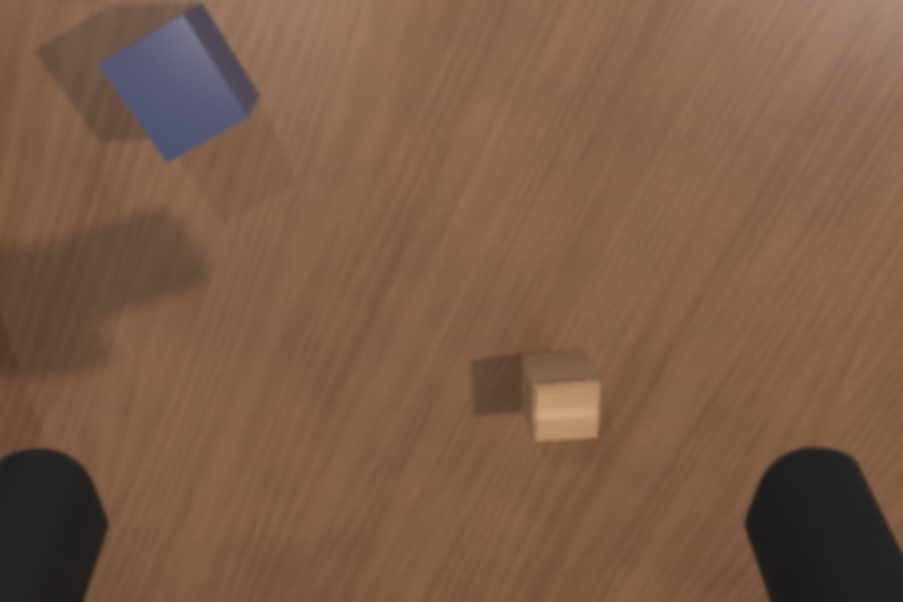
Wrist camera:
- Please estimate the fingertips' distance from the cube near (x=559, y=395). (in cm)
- 12.5 centimetres
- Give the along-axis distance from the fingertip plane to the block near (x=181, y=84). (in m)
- 0.102 metres
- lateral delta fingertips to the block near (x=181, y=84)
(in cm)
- 5.7 centimetres left
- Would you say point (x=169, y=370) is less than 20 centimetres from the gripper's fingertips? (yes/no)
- yes
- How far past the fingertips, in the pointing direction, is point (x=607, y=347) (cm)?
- 11.0 centimetres
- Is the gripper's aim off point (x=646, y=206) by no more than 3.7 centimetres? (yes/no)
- no
